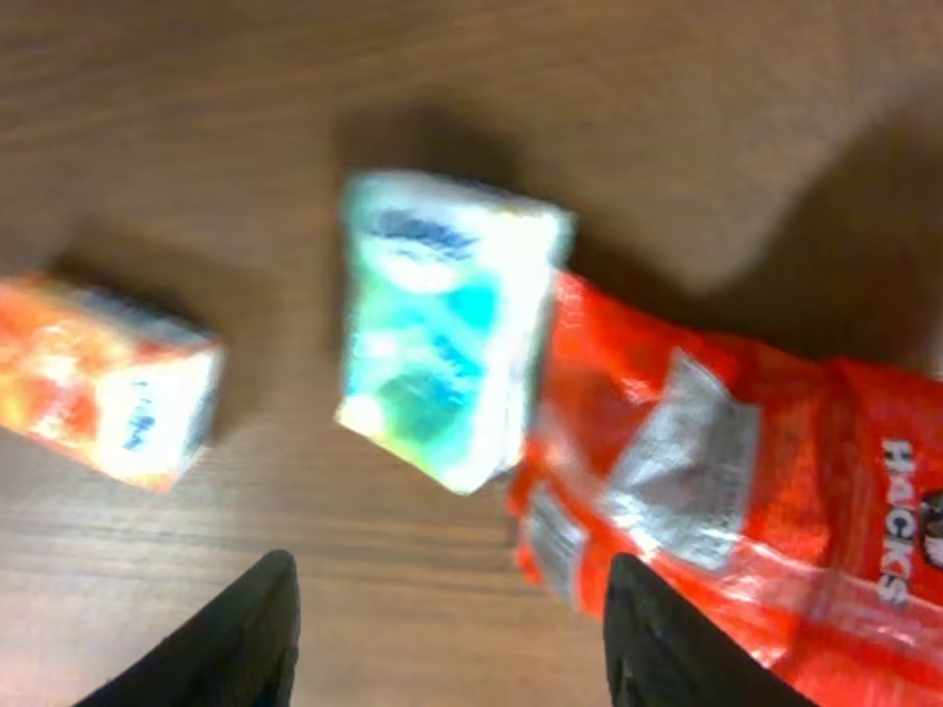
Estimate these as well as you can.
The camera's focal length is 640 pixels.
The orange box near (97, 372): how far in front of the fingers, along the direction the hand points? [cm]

The orange box near (97, 372) is 11.1 centimeters ahead.

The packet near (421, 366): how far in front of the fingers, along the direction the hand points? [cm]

The packet near (421, 366) is 7.7 centimeters ahead.

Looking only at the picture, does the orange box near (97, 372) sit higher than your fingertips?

Yes.

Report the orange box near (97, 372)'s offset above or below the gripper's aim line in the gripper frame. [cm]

It's 2.0 centimeters down.

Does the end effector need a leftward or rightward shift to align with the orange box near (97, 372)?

Hmm, left.

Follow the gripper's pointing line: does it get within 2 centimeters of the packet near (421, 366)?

Yes.

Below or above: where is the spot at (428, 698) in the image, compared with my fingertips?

In the image, the spot at (428, 698) is below the fingertips.

